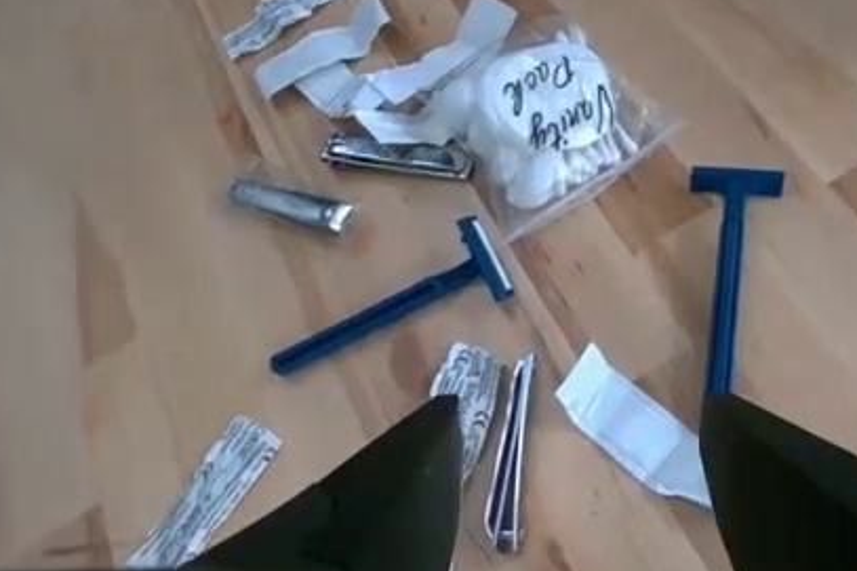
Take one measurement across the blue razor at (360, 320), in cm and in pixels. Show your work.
Real size: about 11.4 cm
Opposite edges: (269, 366), (495, 253)
Size in pixels = sqrt((495 - 269)^2 + (366 - 253)^2) = 253 px
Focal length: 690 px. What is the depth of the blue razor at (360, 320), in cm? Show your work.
Depth = focal length * real size / size in pixels = 690 * 11.4 / 253 = 31.1 cm
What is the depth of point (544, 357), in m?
0.292
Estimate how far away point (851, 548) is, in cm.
6.6
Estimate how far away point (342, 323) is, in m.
0.309
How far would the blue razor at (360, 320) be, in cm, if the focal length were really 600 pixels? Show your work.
Depth = focal length * real size / size in pixels = 600 * 11.4 / 253 = 27.0 cm
